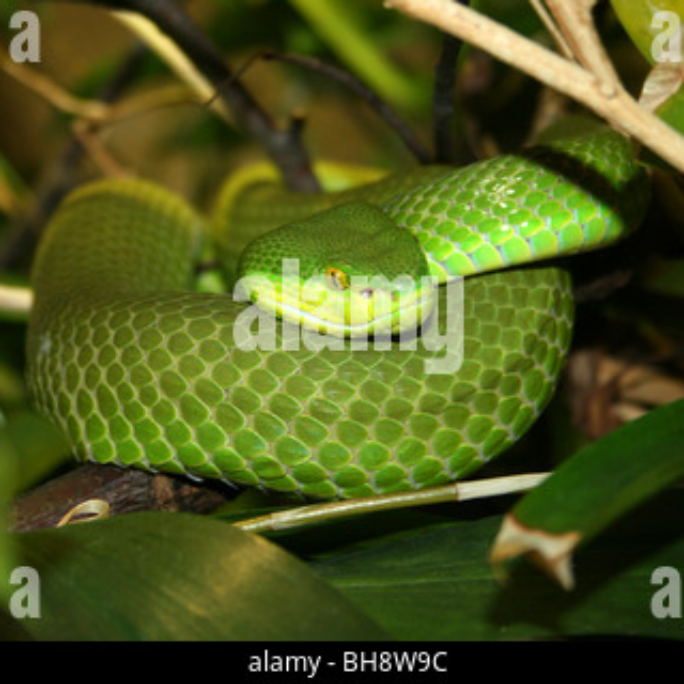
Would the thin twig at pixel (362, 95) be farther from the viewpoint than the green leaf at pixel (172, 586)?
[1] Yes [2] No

[1]

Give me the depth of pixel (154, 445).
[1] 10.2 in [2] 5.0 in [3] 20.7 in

[1]

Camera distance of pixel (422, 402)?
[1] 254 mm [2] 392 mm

[1]

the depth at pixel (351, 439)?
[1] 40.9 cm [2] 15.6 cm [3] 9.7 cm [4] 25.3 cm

[4]

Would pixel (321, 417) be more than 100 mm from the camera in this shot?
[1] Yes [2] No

[1]

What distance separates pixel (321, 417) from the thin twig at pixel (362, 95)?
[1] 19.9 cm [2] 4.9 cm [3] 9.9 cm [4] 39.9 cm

[3]

